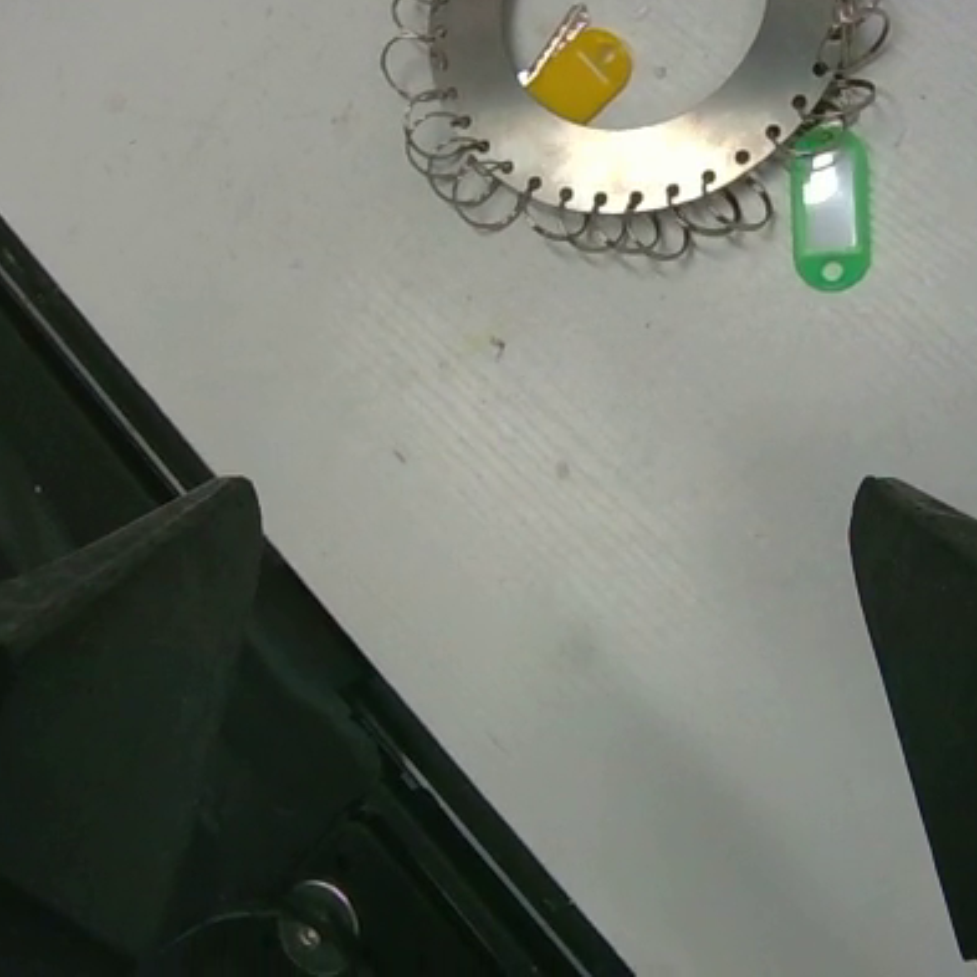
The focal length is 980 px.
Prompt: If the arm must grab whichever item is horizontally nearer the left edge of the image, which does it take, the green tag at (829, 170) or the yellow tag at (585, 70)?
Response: the yellow tag

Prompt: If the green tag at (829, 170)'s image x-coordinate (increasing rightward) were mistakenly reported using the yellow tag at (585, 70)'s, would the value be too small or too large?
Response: too small

